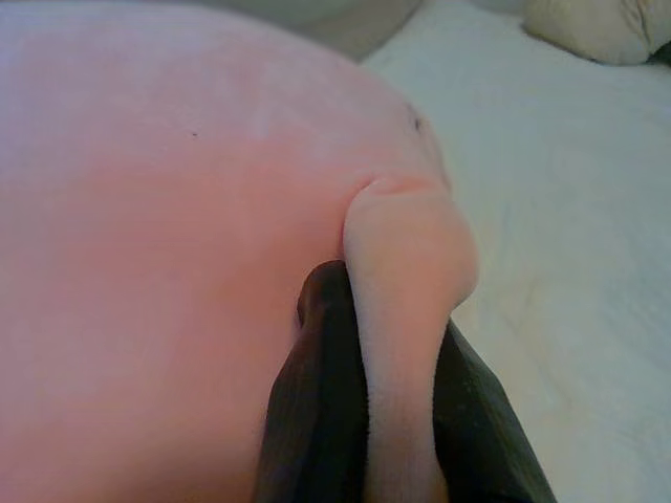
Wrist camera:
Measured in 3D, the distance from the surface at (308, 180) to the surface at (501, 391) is 0.07 metres.
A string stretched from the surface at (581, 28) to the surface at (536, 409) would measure 0.82 metres.
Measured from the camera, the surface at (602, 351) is 0.33 metres away.
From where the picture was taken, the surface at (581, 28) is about 0.82 metres away.
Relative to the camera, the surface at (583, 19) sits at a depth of 0.82 metres.
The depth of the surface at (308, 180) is 0.11 metres.
